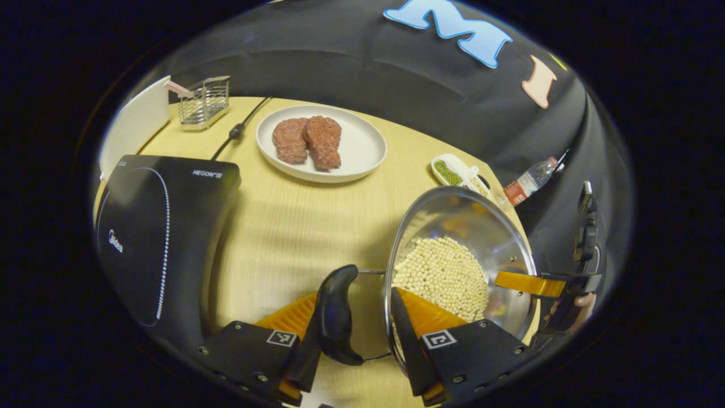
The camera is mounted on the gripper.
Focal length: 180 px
the white plate @ 363,153 camera distance = 31.5 cm
camera depth of point 437,255 = 22.1 cm
depth order the divided bean tray @ 456,170 vs the black side handle @ 337,312 - farther = the divided bean tray
the steel pot @ 481,227 z distance from camera = 23.5 cm
real distance the steel pot @ 481,227 to the black side handle @ 337,312 = 24.8 cm
